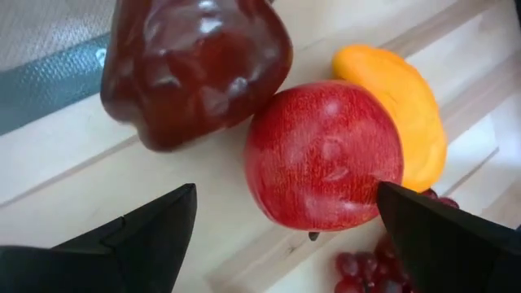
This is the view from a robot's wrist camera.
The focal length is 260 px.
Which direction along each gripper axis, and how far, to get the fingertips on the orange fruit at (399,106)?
In the end effector's own frame, reaching the orange fruit at (399,106) takes a move of 7.0 centimeters to the right, 2.6 centimeters up and 5.7 centimeters forward.

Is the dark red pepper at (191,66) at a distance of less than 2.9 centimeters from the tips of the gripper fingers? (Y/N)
N.

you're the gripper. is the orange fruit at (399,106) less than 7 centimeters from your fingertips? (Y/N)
N.

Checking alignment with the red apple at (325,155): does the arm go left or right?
In the photo, the red apple at (325,155) is found to the right of the gripper.

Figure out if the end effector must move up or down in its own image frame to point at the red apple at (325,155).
To point right at the red apple at (325,155), the image-frame shift for the gripper is up.

